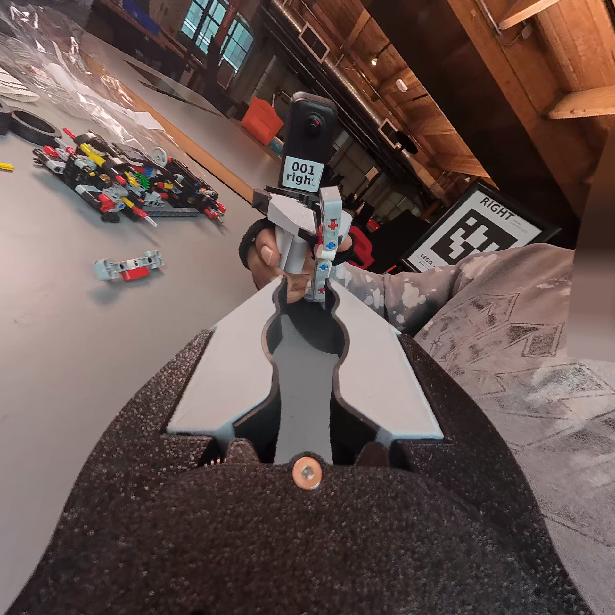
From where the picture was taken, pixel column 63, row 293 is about 18.0 centimetres away.
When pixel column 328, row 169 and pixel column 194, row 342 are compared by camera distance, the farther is pixel column 328, row 169.
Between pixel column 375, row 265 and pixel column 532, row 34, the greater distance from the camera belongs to pixel column 532, row 34.
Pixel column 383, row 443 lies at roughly 6.3 centimetres from the camera.
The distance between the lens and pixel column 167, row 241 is 30.5 centimetres.
